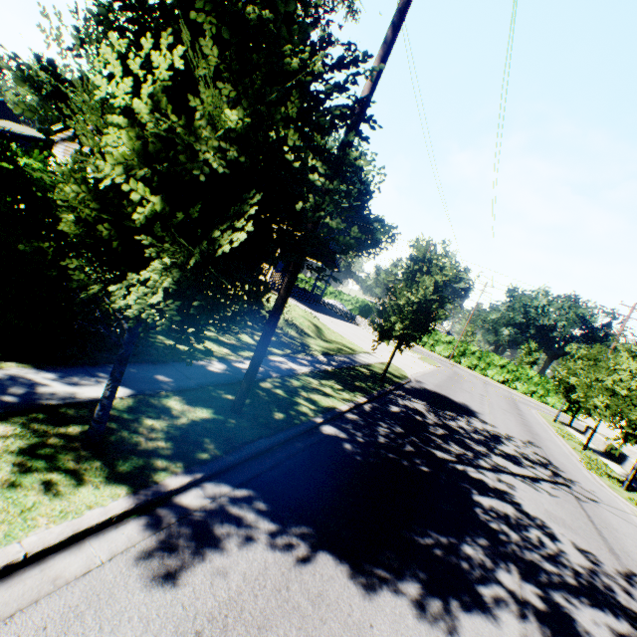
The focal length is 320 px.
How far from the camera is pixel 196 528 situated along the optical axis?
12.2 ft

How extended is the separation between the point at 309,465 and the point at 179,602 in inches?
126

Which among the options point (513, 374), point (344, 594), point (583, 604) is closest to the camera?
point (344, 594)

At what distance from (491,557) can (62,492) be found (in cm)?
646

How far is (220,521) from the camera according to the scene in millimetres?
3951

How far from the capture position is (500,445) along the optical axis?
12789mm

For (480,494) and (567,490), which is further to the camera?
(567,490)

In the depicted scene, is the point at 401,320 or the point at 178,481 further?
the point at 401,320

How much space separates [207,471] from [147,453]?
84 cm

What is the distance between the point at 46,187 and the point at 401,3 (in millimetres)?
6680

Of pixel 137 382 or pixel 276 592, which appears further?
pixel 137 382

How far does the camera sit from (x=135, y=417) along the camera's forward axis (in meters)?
4.99

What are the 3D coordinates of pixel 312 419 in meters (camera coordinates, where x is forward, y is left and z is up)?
(7.59, 0.15, -2.41)

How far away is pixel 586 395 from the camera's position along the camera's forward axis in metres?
19.5

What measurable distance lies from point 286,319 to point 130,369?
38.8ft

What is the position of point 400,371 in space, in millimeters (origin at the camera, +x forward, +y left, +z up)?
(19281, -4971, -3224)

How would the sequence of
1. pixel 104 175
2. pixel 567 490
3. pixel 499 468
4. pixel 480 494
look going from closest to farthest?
pixel 104 175, pixel 480 494, pixel 499 468, pixel 567 490

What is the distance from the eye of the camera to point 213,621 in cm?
288

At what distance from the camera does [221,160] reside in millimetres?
2627

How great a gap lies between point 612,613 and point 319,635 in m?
5.71

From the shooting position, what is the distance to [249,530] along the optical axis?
13.1 ft

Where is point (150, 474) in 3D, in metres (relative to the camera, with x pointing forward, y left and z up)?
(4.04, 2.13, -1.98)

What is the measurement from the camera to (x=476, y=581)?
187 inches
